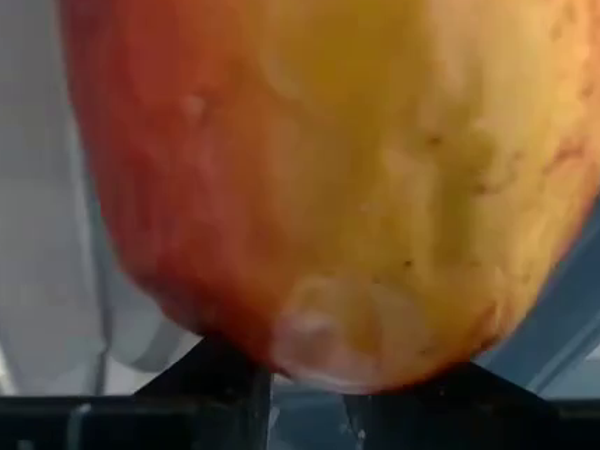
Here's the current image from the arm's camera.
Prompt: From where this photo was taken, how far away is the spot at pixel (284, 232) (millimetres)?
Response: 61 mm

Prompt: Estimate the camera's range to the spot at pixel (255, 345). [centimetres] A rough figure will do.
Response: 7 cm

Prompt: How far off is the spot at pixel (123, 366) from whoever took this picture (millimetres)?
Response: 158 mm

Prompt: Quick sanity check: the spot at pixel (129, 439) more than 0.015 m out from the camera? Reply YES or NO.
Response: YES

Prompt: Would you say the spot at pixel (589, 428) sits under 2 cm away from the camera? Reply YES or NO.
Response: NO

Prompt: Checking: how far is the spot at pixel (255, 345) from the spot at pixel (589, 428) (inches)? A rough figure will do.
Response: 2 in

